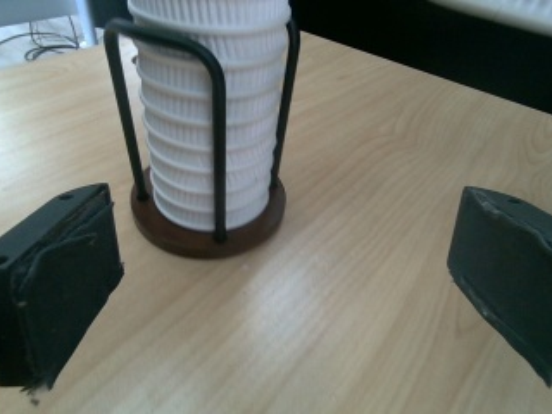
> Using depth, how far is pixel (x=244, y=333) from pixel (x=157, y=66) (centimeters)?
13.9 centimeters
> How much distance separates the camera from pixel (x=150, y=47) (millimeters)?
165 millimeters
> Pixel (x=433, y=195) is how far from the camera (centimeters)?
30.4 centimeters
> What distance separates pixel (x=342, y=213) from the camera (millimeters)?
277 millimeters
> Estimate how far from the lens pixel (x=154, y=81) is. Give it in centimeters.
17.6 centimeters
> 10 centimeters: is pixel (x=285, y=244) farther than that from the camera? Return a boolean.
true
